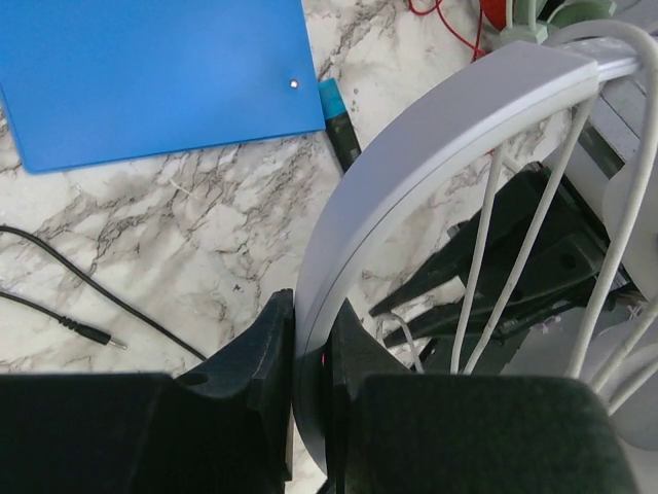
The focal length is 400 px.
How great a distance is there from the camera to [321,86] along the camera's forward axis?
366 millimetres

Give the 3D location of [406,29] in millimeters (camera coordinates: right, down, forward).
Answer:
(81, -243, 436)

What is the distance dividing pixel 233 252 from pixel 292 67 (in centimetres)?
16.5

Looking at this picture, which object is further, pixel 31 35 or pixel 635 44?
pixel 31 35

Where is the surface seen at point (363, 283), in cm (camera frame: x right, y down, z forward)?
(3.2, 3.3, 41.8)

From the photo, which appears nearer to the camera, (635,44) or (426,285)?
(635,44)

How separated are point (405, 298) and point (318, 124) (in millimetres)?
186

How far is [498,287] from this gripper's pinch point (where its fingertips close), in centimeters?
13.2

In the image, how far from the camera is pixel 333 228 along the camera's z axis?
9.6 centimetres

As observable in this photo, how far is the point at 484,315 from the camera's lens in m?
0.251

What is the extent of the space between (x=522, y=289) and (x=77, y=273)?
28.7 centimetres

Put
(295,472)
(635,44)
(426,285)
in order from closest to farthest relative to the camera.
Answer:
(635,44), (426,285), (295,472)

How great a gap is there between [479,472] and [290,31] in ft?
1.226

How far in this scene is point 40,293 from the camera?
0.270m

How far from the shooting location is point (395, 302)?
25.4 centimetres

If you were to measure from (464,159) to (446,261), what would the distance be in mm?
175

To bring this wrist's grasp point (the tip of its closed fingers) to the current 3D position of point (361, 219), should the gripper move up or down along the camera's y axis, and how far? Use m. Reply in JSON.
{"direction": "up", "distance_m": 0.026}

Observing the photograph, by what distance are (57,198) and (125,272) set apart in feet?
0.220

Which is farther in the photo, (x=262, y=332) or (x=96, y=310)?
(x=96, y=310)

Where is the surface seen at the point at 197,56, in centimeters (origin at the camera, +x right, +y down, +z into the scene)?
(-10.3, -15.0, 30.7)

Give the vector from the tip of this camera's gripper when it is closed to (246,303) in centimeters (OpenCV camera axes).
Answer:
(-6.8, 2.5, 20.1)

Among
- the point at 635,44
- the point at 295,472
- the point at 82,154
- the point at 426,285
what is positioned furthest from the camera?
the point at 295,472

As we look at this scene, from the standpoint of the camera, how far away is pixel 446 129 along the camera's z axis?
7.7 centimetres

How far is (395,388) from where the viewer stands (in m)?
0.034

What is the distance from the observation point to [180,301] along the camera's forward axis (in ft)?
1.048

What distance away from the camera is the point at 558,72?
0.235ft

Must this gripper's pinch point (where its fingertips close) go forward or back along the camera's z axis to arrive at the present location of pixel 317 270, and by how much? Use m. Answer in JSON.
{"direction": "back", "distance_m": 0.052}
